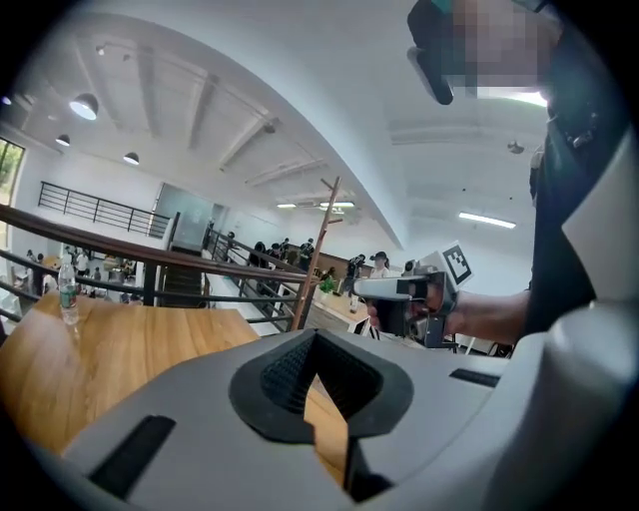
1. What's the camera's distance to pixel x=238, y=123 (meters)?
2.48 m
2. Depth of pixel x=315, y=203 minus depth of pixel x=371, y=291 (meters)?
4.56 m
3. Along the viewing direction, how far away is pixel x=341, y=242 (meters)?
4.90 m
